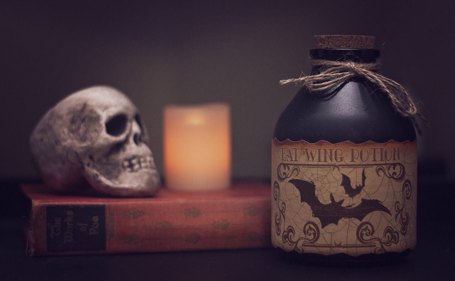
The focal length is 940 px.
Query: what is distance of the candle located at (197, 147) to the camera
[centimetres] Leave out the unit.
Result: 82.3
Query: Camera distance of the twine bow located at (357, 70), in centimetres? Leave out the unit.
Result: 65.6
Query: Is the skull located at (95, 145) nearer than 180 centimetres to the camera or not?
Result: yes
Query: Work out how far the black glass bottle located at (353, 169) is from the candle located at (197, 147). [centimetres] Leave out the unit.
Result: 21.0
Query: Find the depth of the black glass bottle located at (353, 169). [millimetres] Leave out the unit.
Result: 646
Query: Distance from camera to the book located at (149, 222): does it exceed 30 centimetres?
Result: yes
